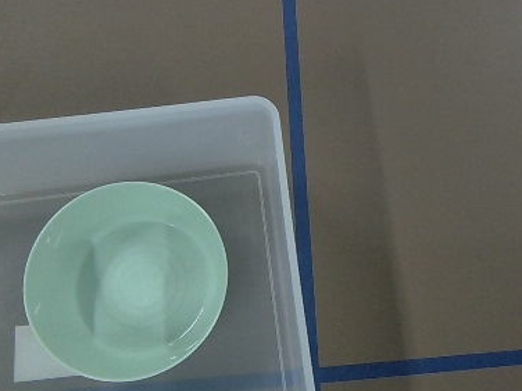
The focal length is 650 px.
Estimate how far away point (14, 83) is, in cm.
46.3
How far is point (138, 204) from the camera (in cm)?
42.8
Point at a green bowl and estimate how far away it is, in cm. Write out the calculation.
Pixel: (127, 282)
Opposite edges: (125, 182), (125, 381)
Size in the image = 381 - 182 = 199 px
Real size ≈ 12.3 cm
Depth = focal length × real size / size in the image = 650 × 12.3 / 199 = 40.2 cm
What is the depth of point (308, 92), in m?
0.482
